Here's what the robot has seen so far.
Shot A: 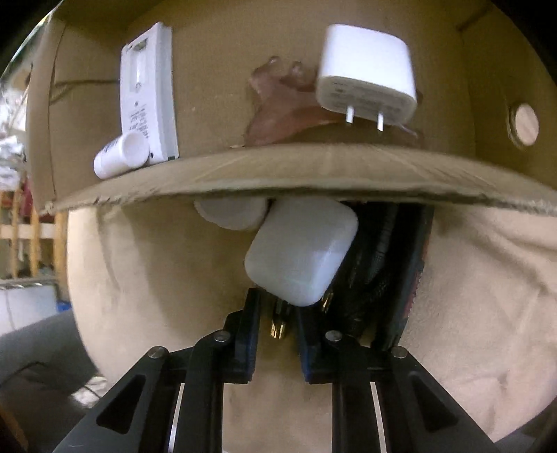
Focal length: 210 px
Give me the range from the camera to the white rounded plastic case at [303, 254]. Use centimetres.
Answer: 8.5 centimetres.
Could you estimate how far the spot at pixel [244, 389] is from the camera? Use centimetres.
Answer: 13.7 centimetres.
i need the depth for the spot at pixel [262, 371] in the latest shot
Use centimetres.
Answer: 13.3 centimetres.
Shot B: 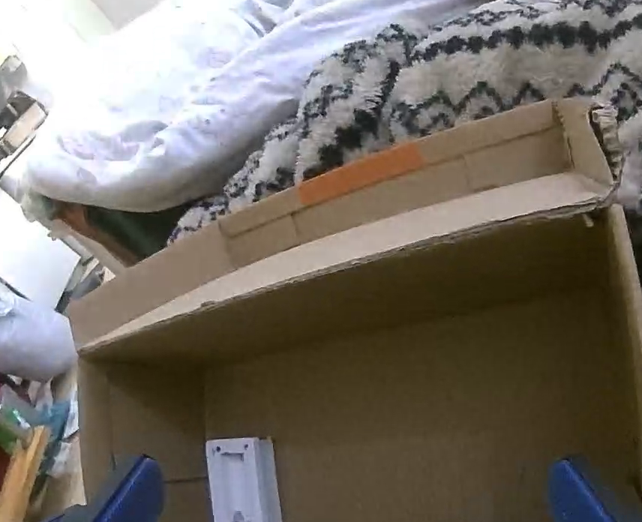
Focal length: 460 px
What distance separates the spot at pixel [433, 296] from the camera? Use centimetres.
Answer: 20.2 centimetres.
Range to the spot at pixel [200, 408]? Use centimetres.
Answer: 30.6 centimetres.
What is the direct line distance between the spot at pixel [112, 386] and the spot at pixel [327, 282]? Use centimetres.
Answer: 17.5 centimetres.
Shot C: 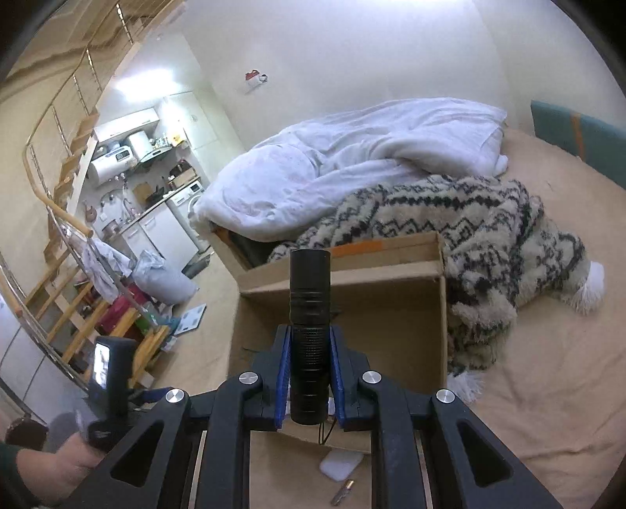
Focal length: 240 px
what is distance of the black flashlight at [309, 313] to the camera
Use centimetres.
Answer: 10.6 centimetres.
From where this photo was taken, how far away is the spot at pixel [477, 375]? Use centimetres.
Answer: 24.9 centimetres.
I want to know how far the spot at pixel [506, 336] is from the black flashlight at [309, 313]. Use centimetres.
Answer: 28.2 centimetres.
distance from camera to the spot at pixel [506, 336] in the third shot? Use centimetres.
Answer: 22.6 centimetres.
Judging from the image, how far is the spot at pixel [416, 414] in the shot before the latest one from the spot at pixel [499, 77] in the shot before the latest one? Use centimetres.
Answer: 26.8 centimetres.
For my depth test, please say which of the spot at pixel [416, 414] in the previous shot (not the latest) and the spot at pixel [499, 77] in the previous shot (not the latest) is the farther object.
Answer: The spot at pixel [499, 77] in the previous shot (not the latest).
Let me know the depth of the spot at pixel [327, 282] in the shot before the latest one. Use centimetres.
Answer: 17.8 centimetres.
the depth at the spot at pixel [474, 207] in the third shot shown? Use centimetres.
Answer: 38.1 centimetres.
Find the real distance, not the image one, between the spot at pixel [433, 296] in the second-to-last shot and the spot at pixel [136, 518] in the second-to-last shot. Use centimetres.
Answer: 15.4 centimetres.
